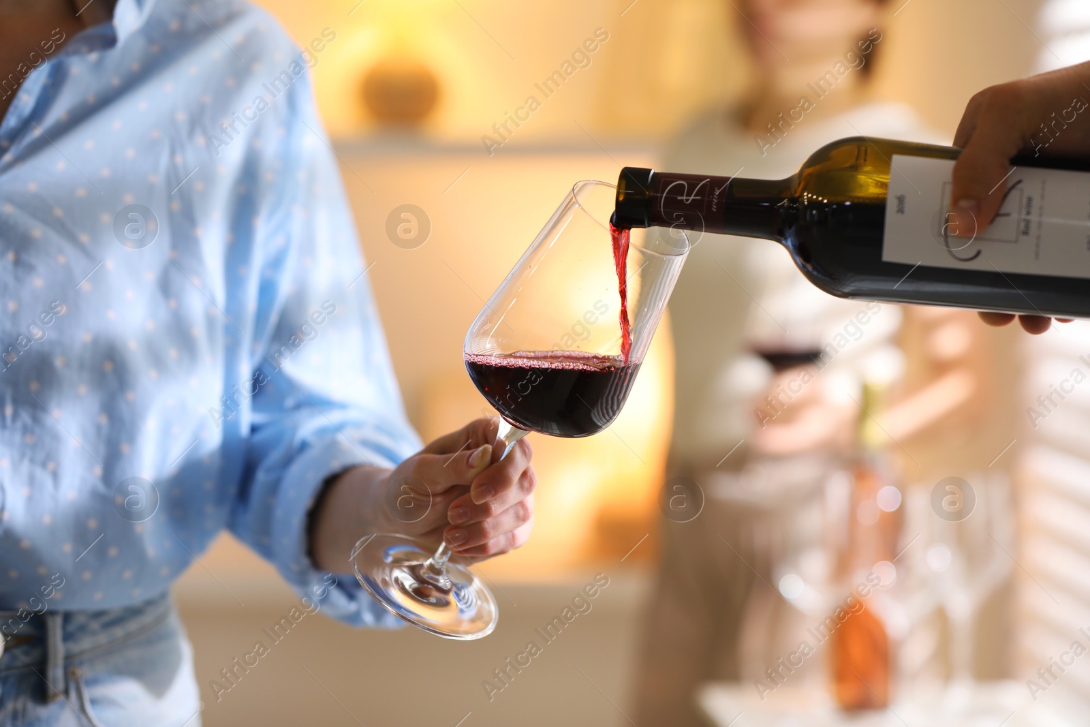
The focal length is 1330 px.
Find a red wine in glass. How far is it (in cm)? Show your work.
Pixel: (555, 388)
Opposite edges: (470, 377), (627, 397)
Apparent size = √((627 − 470)² + (397 − 377)²) = 158 px
Physical size ≈ 7.9 cm
Depth = focal length × physical size / apparent size = 1330 × 7.9 / 158 = 66.5 cm
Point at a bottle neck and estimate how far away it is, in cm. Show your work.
Pixel: (704, 202)
Opposite edges: (617, 197), (789, 206)
Apparent size = √((789 − 617)² + (206 − 197)²) = 172 px
Physical size ≈ 8.4 cm
Depth = focal length × physical size / apparent size = 1330 × 8.4 / 172 = 65.0 cm
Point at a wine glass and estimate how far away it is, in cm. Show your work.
Pixel: (542, 379)
Opposite edges: (408, 618), (614, 187)
Apparent size = √((614 − 408)² + (618 − 187)²) = 478 px
Physical size ≈ 23.8 cm
Depth = focal length × physical size / apparent size = 1330 × 23.8 / 478 = 66.2 cm
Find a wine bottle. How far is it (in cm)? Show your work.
Pixel: (862, 568)
Opposite edges: (859, 708), (875, 385)
Apparent size = √((875 − 859)² + (708 − 385)²) = 323 px
Physical size ≈ 29.4 cm
Depth = focal length × physical size / apparent size = 1330 × 29.4 / 323 = 121.1 cm
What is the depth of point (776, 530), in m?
1.387
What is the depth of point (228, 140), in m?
0.799
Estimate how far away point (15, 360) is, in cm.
72.2
